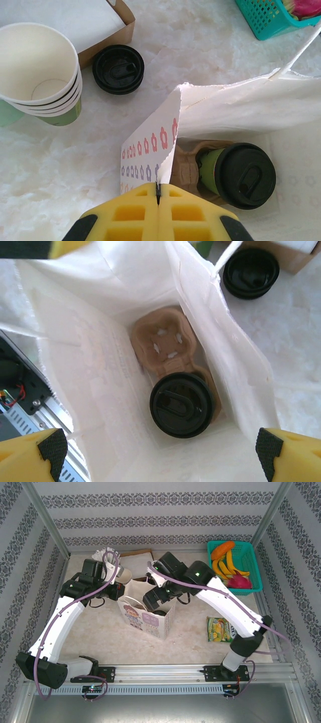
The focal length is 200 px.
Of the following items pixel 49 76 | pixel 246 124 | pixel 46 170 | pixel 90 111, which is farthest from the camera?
pixel 90 111

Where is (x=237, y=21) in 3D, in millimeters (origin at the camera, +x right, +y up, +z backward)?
(203, 255, -498)

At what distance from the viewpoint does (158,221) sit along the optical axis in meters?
0.061

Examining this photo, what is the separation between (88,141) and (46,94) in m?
0.100

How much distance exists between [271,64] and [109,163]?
452 millimetres

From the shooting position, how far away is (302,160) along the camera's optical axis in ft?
0.791

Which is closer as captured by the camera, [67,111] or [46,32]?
[46,32]

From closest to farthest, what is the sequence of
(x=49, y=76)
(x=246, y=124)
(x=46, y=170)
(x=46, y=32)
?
(x=46, y=32) < (x=246, y=124) < (x=49, y=76) < (x=46, y=170)

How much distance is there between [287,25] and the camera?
41.1cm

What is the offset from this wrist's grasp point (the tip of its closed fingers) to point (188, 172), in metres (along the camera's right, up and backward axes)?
(0.050, -0.048, -0.226)

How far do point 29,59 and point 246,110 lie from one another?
25.4cm

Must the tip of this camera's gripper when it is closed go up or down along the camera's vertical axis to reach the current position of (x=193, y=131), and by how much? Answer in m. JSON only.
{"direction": "up", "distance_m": 0.022}

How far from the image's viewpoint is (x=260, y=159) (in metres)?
0.259

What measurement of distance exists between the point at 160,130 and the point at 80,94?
16.3 cm

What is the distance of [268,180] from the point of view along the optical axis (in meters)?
0.257

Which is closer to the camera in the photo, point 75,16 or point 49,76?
point 49,76

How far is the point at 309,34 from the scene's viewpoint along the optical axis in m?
0.556

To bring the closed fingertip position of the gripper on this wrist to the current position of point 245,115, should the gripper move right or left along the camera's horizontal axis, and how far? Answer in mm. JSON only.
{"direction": "right", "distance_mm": 95}

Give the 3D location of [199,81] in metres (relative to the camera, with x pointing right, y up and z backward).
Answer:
(0.090, 0.086, -0.423)

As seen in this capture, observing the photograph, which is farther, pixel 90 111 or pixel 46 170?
pixel 90 111

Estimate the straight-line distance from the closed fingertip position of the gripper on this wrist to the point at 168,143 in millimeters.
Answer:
28

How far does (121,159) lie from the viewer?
1.020 ft

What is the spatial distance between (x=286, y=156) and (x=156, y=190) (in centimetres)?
24.9

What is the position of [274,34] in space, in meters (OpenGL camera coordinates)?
(0.279, 0.208, -0.465)

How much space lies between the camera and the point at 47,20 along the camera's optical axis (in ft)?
1.113

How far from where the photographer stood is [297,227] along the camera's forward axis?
0.748 feet

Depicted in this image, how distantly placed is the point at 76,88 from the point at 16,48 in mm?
75
